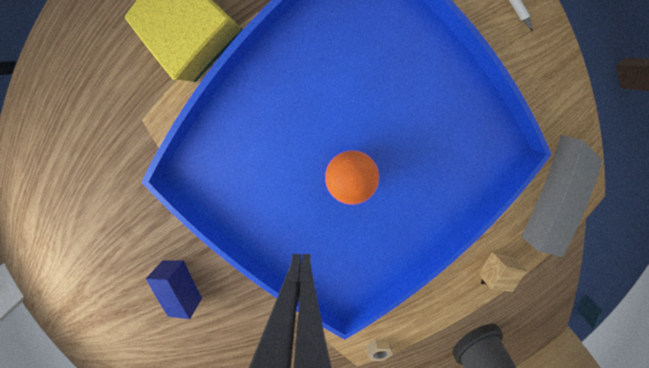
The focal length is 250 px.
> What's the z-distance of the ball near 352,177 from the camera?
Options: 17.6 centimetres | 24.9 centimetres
17.6 centimetres
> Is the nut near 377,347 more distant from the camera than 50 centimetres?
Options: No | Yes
No
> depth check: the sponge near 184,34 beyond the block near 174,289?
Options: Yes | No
No
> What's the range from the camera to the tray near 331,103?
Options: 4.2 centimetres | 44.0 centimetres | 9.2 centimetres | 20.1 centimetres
20.1 centimetres
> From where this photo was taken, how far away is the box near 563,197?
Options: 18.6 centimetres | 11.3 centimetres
18.6 centimetres
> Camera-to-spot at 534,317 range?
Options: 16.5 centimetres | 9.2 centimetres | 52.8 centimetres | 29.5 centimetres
29.5 centimetres
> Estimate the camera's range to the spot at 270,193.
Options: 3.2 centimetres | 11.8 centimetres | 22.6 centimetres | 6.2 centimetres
22.6 centimetres
